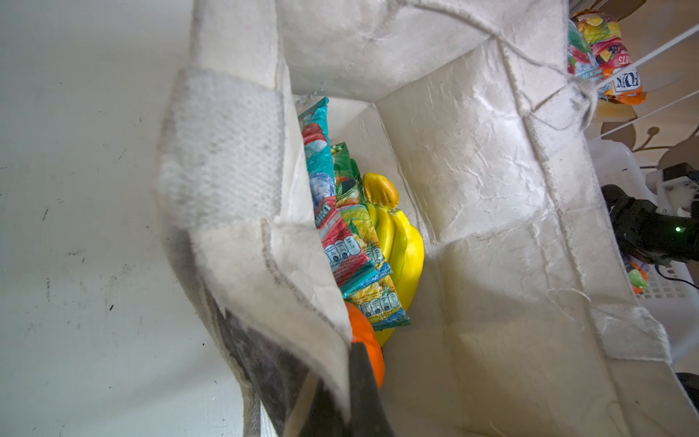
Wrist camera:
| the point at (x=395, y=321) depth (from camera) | 21.4cm. |
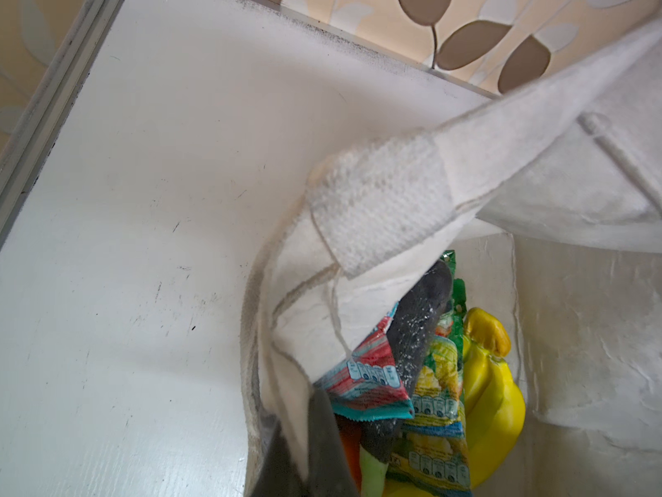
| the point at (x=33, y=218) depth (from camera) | 25.6cm. |
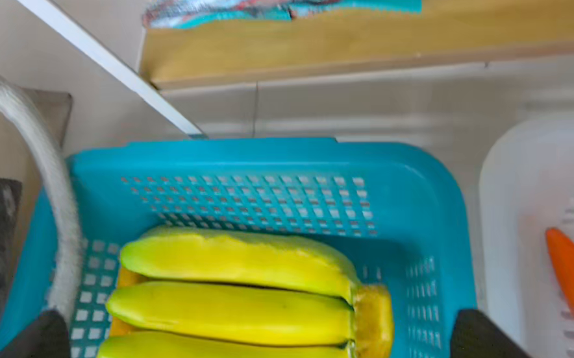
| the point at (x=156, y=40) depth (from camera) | 22.2cm. |
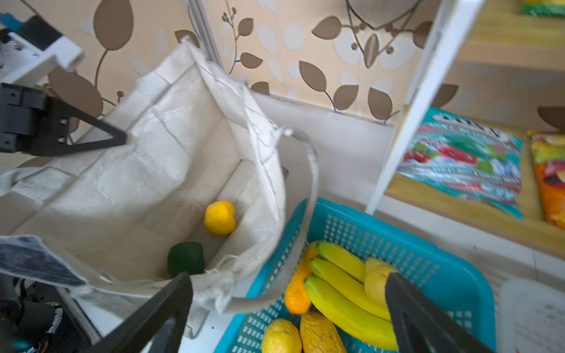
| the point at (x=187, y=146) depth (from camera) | 35.5cm. |
